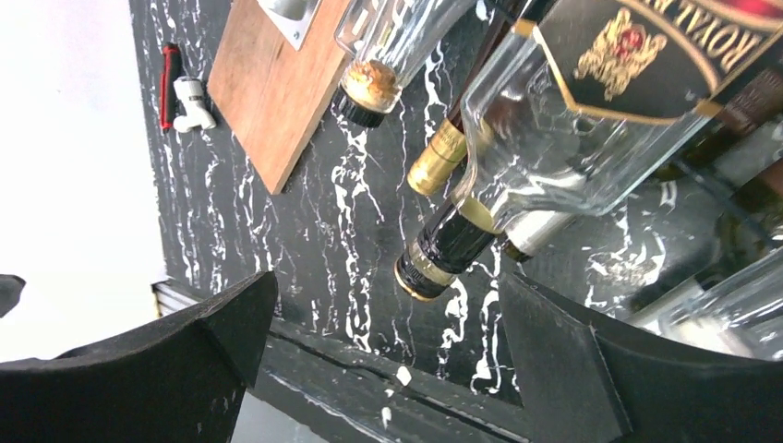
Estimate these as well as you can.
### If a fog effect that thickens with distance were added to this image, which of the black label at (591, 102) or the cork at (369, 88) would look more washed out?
The cork

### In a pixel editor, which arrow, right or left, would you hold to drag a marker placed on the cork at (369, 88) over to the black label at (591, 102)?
Right

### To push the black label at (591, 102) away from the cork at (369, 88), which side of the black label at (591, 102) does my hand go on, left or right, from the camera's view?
Left

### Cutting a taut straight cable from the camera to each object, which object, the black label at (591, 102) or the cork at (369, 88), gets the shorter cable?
The black label

